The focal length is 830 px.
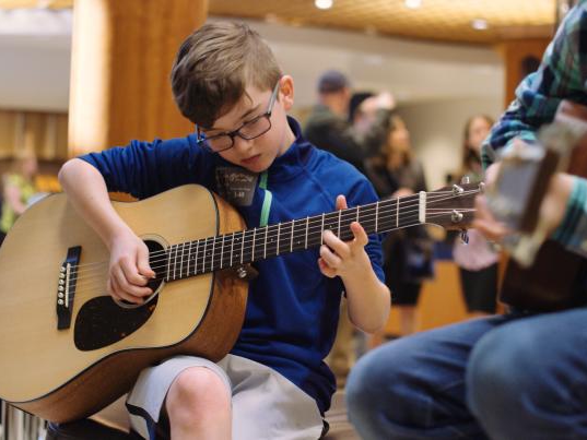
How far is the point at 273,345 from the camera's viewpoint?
1.87 metres

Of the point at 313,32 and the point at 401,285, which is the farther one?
the point at 313,32

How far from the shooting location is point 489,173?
1291 mm

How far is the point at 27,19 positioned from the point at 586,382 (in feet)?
29.6

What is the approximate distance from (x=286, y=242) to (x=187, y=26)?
1.48 m

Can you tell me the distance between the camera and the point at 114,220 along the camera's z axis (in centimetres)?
198

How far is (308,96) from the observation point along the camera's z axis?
12180mm

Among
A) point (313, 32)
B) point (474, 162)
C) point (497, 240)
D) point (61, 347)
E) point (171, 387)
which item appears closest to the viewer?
point (497, 240)

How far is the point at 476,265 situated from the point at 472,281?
75 cm

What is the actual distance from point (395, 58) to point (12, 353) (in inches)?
366

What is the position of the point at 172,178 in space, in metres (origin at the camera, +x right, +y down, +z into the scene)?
(-0.31, -0.11, 2.14)

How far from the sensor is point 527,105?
152 centimetres

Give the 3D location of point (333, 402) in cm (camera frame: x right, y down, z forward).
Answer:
(11, 49, 223)

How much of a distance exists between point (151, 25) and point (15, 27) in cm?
691

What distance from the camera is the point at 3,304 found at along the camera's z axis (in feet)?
7.11

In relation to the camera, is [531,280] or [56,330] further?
[56,330]

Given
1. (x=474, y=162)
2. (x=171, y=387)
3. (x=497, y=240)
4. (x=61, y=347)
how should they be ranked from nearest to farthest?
(x=497, y=240)
(x=171, y=387)
(x=61, y=347)
(x=474, y=162)

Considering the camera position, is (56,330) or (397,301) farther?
(397,301)

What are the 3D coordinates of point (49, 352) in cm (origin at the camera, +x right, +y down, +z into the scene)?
(-59, 32, 200)

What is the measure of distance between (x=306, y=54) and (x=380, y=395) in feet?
29.8

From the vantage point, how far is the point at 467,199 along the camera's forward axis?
1.52m

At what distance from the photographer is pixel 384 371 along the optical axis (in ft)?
4.48

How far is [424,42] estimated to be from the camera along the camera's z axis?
10871 mm
